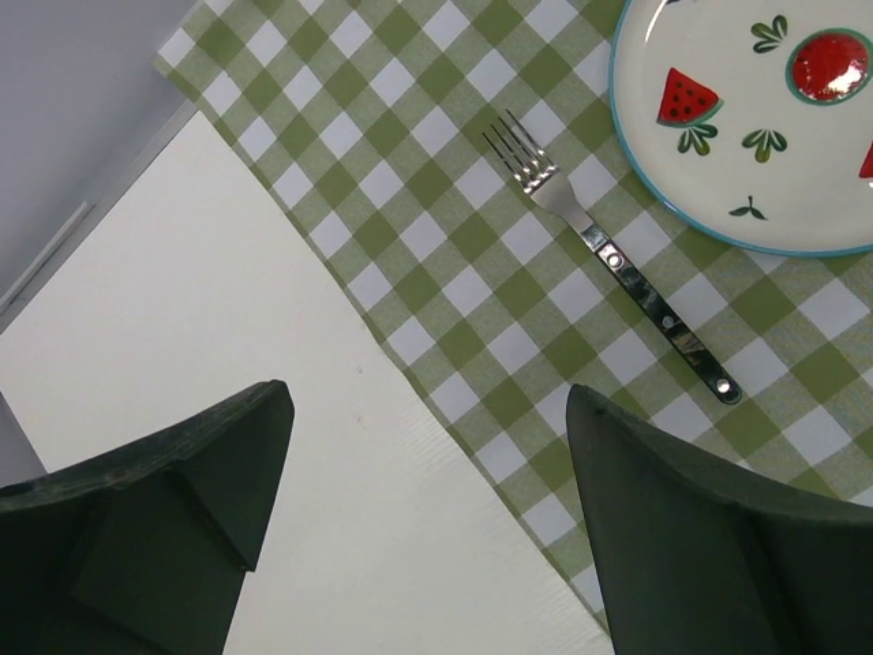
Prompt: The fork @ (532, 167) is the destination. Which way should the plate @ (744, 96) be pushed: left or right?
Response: Left.

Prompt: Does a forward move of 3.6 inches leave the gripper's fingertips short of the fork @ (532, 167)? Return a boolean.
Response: True

